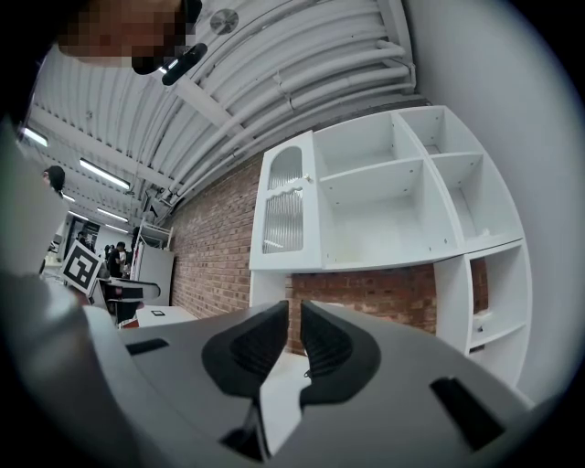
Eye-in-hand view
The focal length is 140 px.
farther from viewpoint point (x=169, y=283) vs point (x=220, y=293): point (x=169, y=283)
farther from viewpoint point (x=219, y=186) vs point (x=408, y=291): point (x=219, y=186)
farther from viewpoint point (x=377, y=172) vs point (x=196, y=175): point (x=196, y=175)
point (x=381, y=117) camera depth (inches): 18.6
